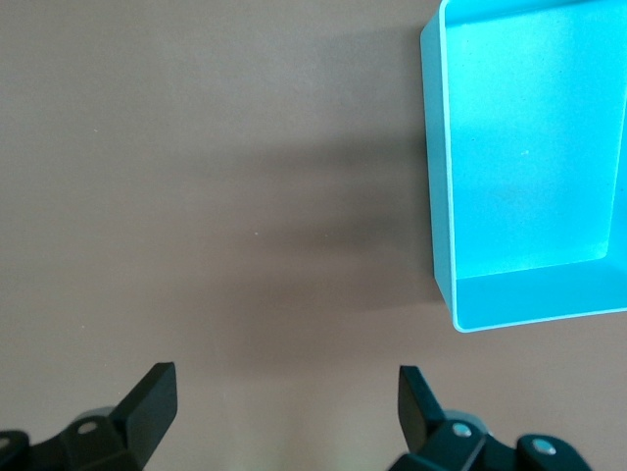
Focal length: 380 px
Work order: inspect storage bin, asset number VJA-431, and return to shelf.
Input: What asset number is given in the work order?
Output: VJA-431
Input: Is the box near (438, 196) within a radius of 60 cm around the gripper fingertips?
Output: Yes.
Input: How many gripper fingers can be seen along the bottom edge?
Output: Two
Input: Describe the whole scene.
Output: A bright blue open container sits at the upper right on a plain grey-brown surface, partly cut off by the frame. Two black gripper fingers reach in from the bottom edge, and soft shadows fall across the middle of the surface.
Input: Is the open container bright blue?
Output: Yes, the open container is bright blue.
